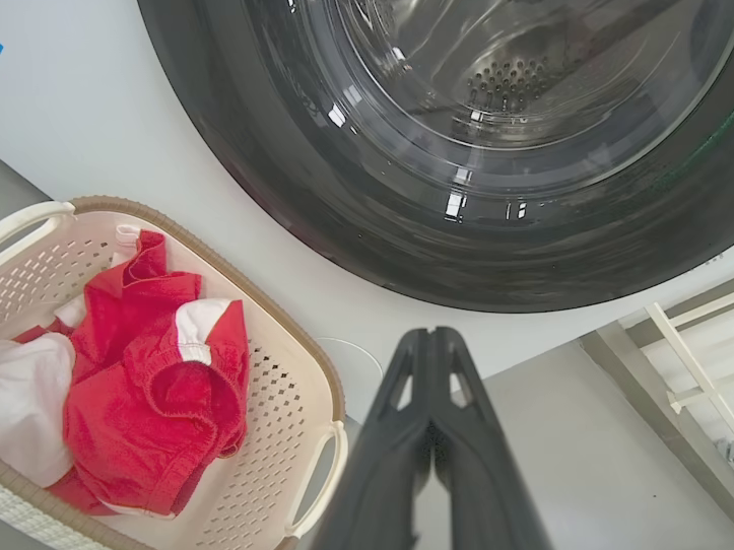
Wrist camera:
Operator: Estimate how far from the lens the basket at (274, 409) is. Reply in plain English.
Robot: In camera coordinates, the basket at (274, 409) has a depth of 553 millimeters.
Operator: Work out which of point (266, 412) and point (349, 71) is closer to the camera. Reply in plain English.
Robot: Of point (266, 412) and point (349, 71), the one in front from the camera's view is point (349, 71).
Operator: What distance separates point (728, 406) from the camera? Reply in plain English.
Robot: Point (728, 406) is at a depth of 1560 millimeters.
Operator: quick q: point (270, 343) farther from cam than point (560, 219)?
Robot: yes
Operator: Could you estimate how far point (394, 9) is from the camera? Reply in plain English.
Robot: In camera coordinates, point (394, 9) has a depth of 386 millimeters.
Operator: I'd like to know the distance between point (394, 9) and point (728, 406). Reply in plain English.
Robot: From point (394, 9) to point (728, 406) it is 1858 millimeters.
Operator: What's the depth of point (115, 468) in this frame? Reply in plain English.
Robot: The distance between the lens and point (115, 468) is 397 millimeters.
Operator: Between point (115, 468) and the basket at (274, 409), how far is it? Reply in plain English.
Robot: The segment joining the basket at (274, 409) and point (115, 468) has a length of 180 millimeters.
